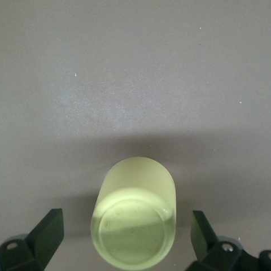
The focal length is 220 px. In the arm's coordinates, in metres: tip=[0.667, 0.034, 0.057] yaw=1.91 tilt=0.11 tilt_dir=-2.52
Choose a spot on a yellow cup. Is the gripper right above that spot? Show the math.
Yellow cup: pixel (134, 214)
Spot straight below the gripper: (129, 215)
Offset right in the image ≈ 0.006 m
Offset up in the image ≈ 0.010 m
Image right, in the arm's axes = (cos(yaw), sin(yaw)) = (cos(1.91), sin(1.91)) = (-0.333, 0.943)
Image up, in the arm's axes = (-sin(yaw), cos(yaw)) = (-0.943, -0.333)
Move = offset right * image right + offset up * image up = 0.006 * (-0.333, 0.943) + 0.010 * (-0.943, -0.333) = (-0.011, 0.002) m
Goal = tip + move = (0.667, 0.034) + (-0.011, 0.002) = (0.656, 0.036) m
Distance to move = sqrt((-0.011)^2 + 0.002^2) = 0.011 m
Lined up (within 0.02 m)? 0.011 < 0.02, so yes
